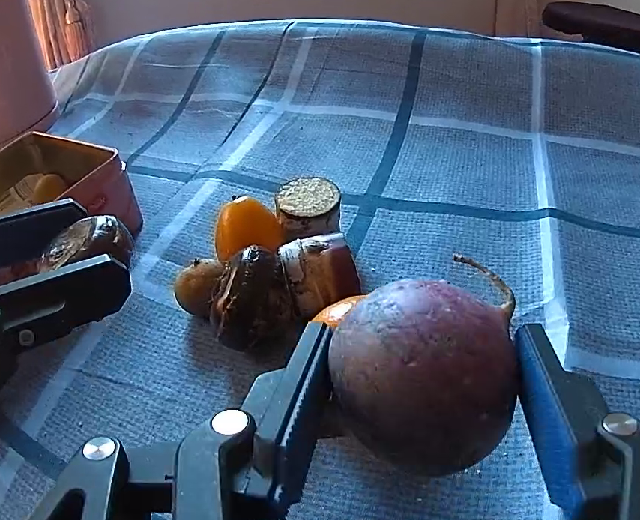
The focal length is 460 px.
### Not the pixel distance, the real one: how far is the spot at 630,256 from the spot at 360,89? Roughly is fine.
about 25 cm

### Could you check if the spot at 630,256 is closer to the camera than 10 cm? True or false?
false

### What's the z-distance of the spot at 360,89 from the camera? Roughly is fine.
about 36 cm

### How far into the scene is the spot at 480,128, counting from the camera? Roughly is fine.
about 32 cm

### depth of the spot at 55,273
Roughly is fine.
about 12 cm

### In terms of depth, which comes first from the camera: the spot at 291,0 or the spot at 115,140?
the spot at 115,140

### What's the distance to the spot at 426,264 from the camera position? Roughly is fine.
about 22 cm

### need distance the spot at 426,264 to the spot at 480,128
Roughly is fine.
about 15 cm

